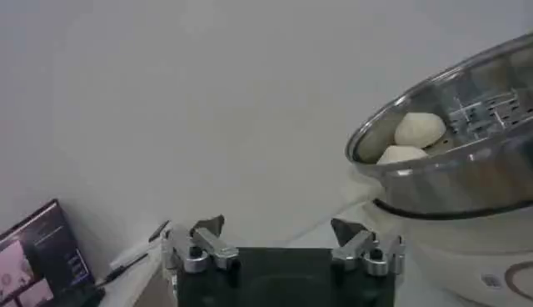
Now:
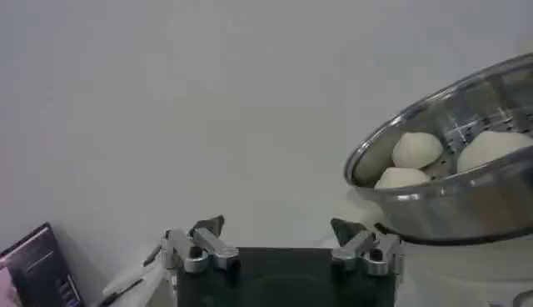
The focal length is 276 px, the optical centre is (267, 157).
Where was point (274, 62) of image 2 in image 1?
[318, 84]
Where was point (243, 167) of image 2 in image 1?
[286, 188]
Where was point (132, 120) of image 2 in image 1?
[180, 141]
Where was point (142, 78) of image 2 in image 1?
[190, 101]
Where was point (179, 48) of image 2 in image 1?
[226, 72]
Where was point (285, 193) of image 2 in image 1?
[328, 216]
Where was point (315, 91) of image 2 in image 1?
[359, 112]
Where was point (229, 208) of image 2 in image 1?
[271, 229]
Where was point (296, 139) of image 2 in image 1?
[339, 161]
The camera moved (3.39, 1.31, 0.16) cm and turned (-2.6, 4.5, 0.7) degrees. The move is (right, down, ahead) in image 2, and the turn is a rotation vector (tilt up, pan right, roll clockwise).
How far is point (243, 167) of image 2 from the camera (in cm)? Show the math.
In image 1: (286, 188)
Lens distortion: small
Without the rotation = (286, 188) rotated by (2.6, -4.5, -0.7) degrees = (265, 175)
Parallax in x = 265 - 243 = 22 px
Pixels from centre = 265 - 267 = -2 px
Depth = (focal length · move right - pixels from centre · move ahead) / parallax = (276 · 3.39 - (-2) · 0.16) / 22 = (935.64 - (-0.32)) / 22 = 935.96 / 22 = 42.5 cm
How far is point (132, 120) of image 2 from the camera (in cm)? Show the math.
In image 1: (180, 141)
Lens distortion: small
Without the rotation = (180, 141) rotated by (2.6, -4.5, -0.7) degrees = (155, 129)
Parallax in x = 155 - 132 = 23 px
Pixels from centre = 155 - 267 = -112 px
Depth = (focal length · move right - pixels from centre · move ahead) / parallax = (276 · 3.39 - (-112) · 0.16) / 23 = (935.64 - (-17.92)) / 23 = 953.56 / 23 = 41.5 cm
